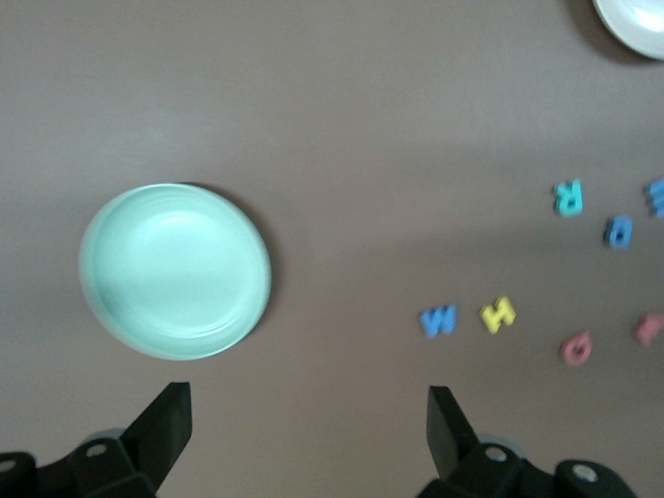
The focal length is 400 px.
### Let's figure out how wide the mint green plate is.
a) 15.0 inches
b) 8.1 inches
b)

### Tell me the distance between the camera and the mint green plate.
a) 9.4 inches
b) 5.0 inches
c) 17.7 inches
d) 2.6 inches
c)

